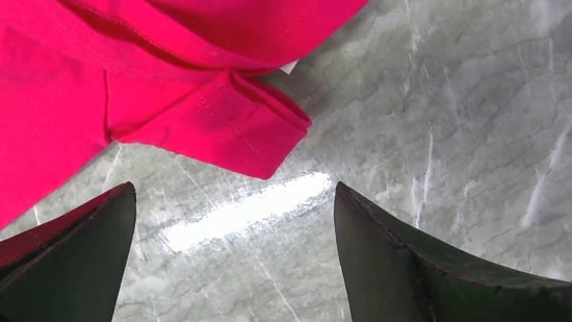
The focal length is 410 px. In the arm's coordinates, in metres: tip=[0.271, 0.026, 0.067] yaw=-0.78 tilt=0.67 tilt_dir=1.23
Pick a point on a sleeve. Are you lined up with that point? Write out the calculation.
Sleeve: at (219, 119)
Going straight down, the gripper lands at: (261, 164)
Offset right in the picture ~ -0.015 m
Offset up in the picture ~ 0.021 m
Picture right, in the arm's axes = (cos(yaw), sin(yaw)) = (cos(-0.78), sin(-0.78)) = (0.711, -0.703)
Picture up, in the arm's axes = (-sin(yaw), cos(yaw)) = (0.703, 0.711)
Move = offset right * picture right + offset up * picture up = -0.015 * (0.711, -0.703) + 0.021 * (0.703, 0.711) = (0.004, 0.025) m
New position = tip + move = (0.271, 0.026) + (0.004, 0.025) = (0.275, 0.051) m
Distance to move = sqrt(0.004**2 + 0.025**2) = 0.025 m
Lined up (within 0.02 m)? 0.025 >= 0.02, so no
